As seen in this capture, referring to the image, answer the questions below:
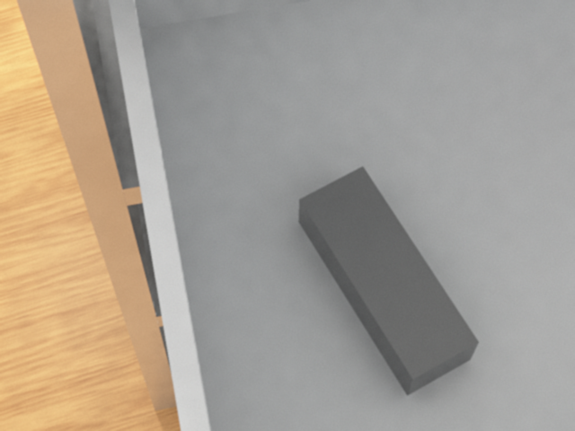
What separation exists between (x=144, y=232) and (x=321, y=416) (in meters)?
0.232

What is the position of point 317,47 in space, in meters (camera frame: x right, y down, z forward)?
(0.013, -0.071, 0.544)

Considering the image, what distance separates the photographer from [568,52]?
544mm

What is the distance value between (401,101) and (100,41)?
0.426 feet

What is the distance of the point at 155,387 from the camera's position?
0.780 m

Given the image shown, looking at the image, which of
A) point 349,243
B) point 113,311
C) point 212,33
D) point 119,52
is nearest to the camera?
point 119,52

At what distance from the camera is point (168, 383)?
778 mm

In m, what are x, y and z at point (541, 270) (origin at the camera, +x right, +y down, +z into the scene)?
(0.099, 0.022, 0.505)

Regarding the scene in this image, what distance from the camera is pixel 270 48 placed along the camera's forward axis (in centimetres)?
54.4

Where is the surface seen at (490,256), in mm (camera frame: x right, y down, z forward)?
(80, 16, 507)

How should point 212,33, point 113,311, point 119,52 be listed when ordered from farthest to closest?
1. point 113,311
2. point 212,33
3. point 119,52

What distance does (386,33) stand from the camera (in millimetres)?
547

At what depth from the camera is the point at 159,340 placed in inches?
27.60

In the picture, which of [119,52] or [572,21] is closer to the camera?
[119,52]

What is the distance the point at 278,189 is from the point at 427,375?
0.324 ft

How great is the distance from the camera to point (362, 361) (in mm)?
490

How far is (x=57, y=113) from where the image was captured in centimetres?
45.3

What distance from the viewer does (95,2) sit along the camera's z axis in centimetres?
55.5

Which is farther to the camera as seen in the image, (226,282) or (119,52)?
(226,282)

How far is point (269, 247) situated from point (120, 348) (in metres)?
0.357

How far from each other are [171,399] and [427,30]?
351 mm

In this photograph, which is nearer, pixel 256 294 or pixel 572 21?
pixel 256 294

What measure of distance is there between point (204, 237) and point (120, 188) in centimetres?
4.0
